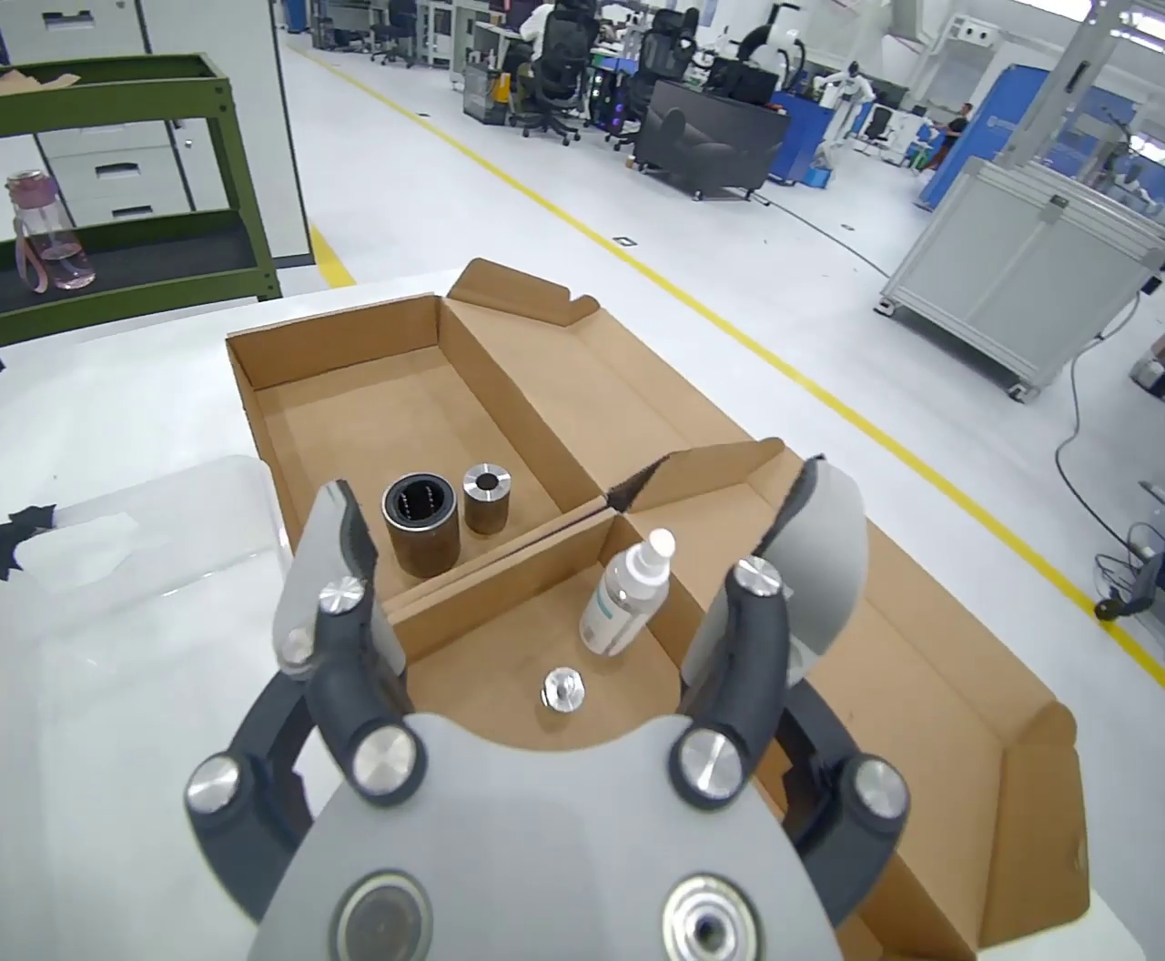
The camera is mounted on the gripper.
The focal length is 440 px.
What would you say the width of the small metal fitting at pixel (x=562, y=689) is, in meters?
I'd estimate 0.03 m.
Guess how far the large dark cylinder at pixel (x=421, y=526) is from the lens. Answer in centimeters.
Around 30 cm.
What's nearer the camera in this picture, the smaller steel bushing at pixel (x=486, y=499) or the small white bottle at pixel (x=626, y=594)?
The small white bottle is closer to the camera.
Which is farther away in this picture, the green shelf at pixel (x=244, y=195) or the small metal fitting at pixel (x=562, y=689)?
The green shelf is the farther one.
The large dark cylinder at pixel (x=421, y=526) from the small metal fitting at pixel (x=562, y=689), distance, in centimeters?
My estimate is 14 cm.
